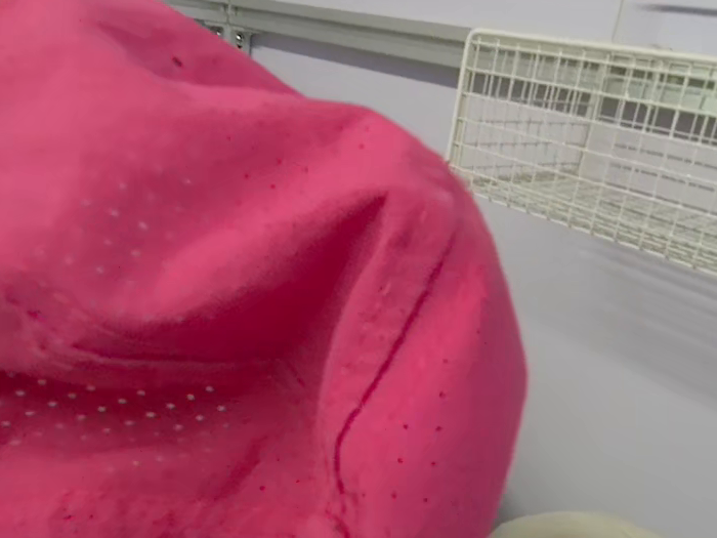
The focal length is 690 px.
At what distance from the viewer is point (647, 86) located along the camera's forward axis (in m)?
0.47

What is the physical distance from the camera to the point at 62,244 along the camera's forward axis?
98mm

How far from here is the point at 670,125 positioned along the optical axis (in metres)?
0.47

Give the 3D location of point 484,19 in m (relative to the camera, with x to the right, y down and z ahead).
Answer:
(0.102, -0.187, 0.592)

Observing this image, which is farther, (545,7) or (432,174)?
(545,7)

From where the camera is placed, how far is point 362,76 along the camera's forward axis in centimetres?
71.4

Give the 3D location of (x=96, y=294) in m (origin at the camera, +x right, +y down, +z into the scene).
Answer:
(-0.038, 0.004, 0.098)

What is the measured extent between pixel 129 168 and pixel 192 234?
0.01 m

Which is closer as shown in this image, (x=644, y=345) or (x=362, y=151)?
(x=362, y=151)

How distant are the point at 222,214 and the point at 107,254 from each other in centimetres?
1.8

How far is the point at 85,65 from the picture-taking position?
11.4 centimetres

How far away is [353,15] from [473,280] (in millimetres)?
613

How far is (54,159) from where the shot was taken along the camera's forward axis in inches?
4.08

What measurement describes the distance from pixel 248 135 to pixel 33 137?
0.04 metres

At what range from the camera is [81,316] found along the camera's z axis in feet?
0.32

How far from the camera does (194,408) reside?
10.7 centimetres

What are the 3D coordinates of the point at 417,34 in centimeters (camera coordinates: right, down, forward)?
(4.9, -18.6, 62.0)

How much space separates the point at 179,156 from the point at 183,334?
0.02 metres

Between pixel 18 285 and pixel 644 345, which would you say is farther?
pixel 644 345

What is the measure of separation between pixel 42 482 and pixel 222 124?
2.27 inches

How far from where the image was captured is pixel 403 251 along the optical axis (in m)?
0.10
